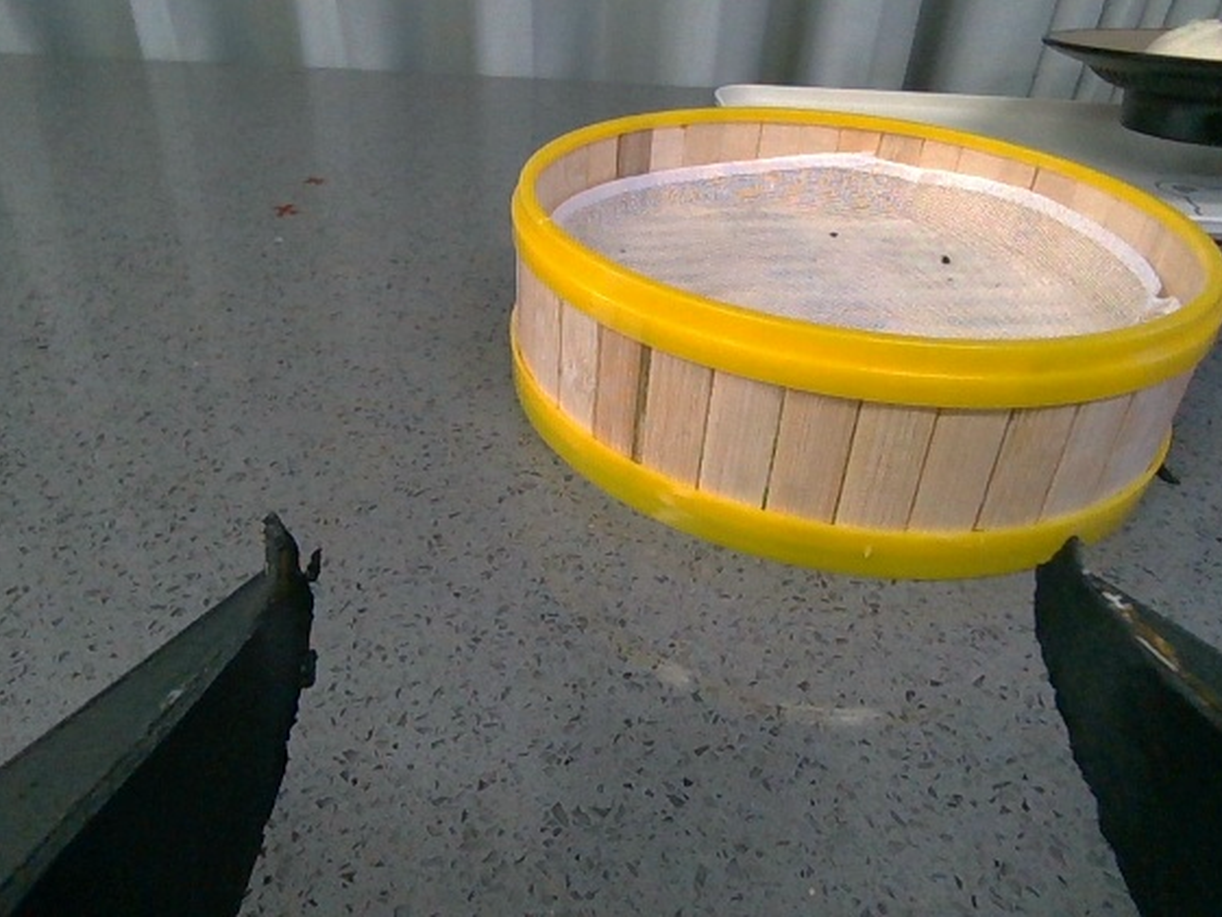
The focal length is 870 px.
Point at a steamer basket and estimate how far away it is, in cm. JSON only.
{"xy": [789, 438], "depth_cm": 20.5}
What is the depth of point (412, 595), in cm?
21.0
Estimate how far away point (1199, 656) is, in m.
0.080
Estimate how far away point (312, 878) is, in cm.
15.0
